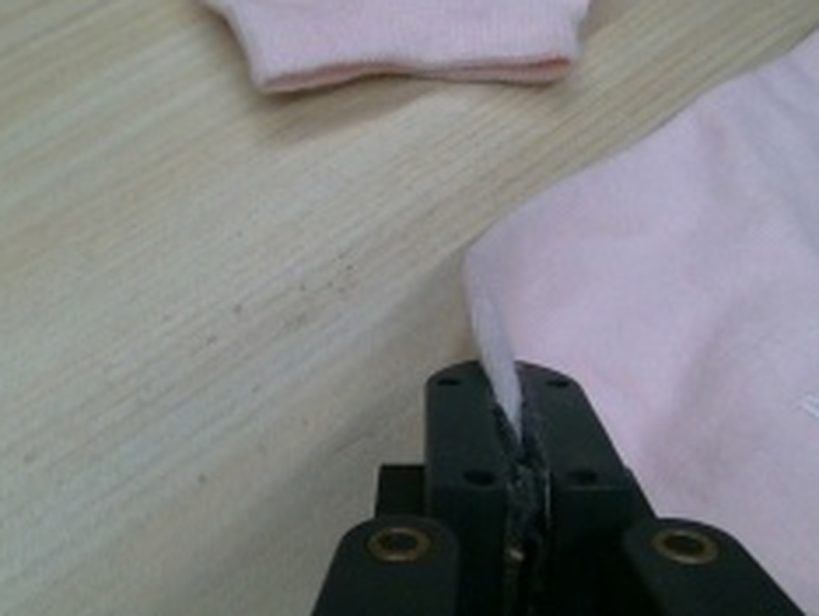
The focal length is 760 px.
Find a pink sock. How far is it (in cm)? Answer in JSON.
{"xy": [334, 26], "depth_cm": 14.4}
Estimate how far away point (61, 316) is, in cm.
12.4
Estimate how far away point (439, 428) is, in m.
0.089
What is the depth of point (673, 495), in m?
0.103
